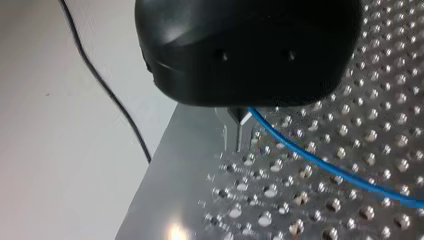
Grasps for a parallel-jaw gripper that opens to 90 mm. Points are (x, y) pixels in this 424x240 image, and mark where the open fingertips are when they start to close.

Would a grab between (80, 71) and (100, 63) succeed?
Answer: Yes

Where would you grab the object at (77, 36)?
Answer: [[81, 72], [99, 63]]

